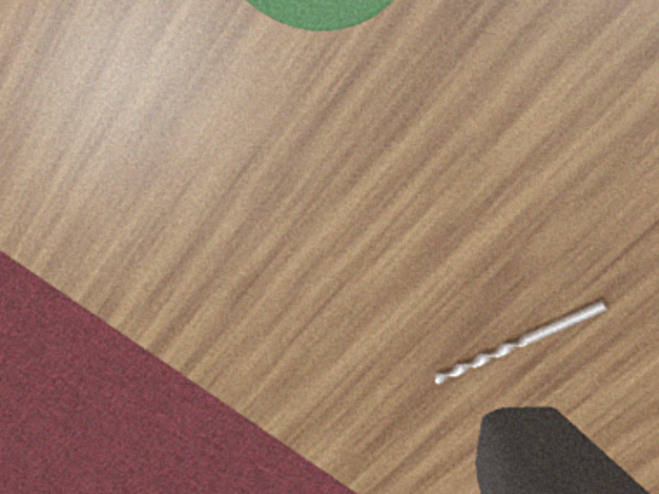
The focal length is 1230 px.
Prompt: Range to the spot at <0, 155>?
Response: around 0.349 m

Prompt: Need depth of the spot at <602, 380> from the camera.
Response: around 0.339 m

Prompt: Please report the distance between the lens and the spot at <214, 188>.
Response: around 0.336 m

Prompt: Not the pixel distance, the real one: how far is the spot at <214, 188> from the spot at <335, 337>?
Response: around 0.057 m

Prompt: The spot at <602, 380> from the spot at <195, 345>, distance?
Response: around 0.118 m

